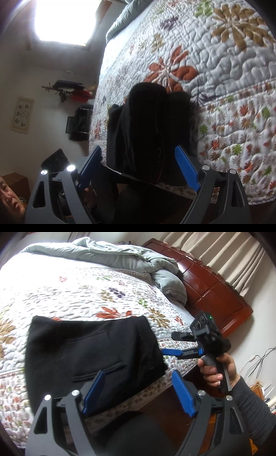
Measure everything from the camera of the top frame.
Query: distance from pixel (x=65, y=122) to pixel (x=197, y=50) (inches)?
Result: 108.6 in
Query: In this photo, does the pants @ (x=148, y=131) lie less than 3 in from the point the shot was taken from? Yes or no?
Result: No
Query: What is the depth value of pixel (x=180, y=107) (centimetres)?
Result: 12.5 cm
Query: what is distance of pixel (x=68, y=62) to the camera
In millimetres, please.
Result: 2074 mm
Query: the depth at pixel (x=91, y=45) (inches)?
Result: 72.5 in
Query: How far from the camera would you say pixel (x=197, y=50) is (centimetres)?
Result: 11.1 cm
